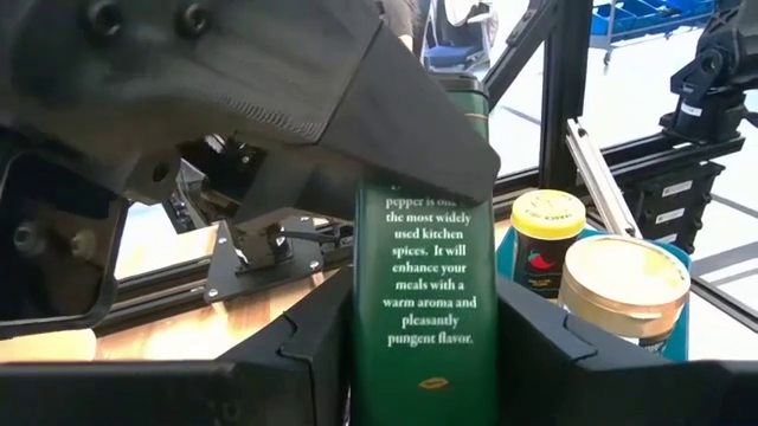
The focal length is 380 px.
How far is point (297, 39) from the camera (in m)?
0.07
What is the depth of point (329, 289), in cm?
8.8
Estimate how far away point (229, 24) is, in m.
0.07
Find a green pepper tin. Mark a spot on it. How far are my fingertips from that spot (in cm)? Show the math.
Where the fingertips would meet: at (416, 283), depth ≈ 11.0 cm
Green pepper tin: at (424, 296), depth ≈ 8.1 cm
Ahead = object depth − fingertip depth = 8.1 − 11.0 = -2.9 cm
Right of the fingertips ≈ -0.1 cm
Down from the fingertips ≈ -0.2 cm
Straight-line distance = √(ahead² + right² + down²) = √((-2.9)² + (-0.1)² + (-0.2)²) = 2.9 cm
